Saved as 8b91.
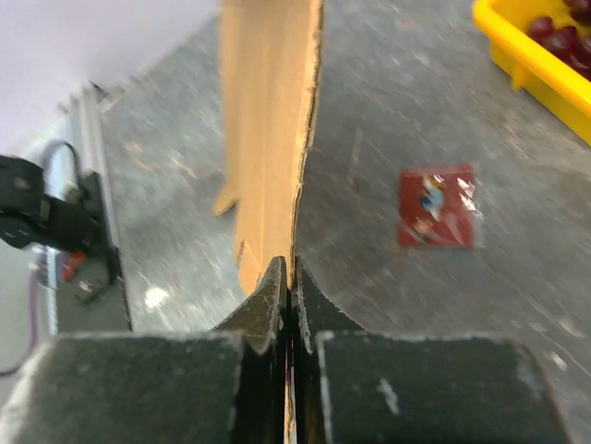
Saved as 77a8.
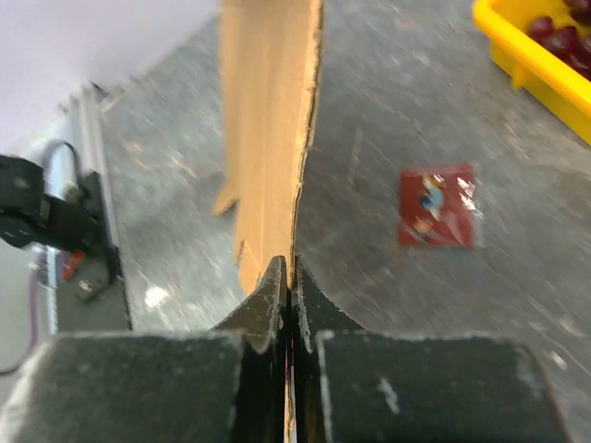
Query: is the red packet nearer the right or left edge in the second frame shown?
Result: right
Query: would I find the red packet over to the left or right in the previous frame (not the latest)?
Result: right
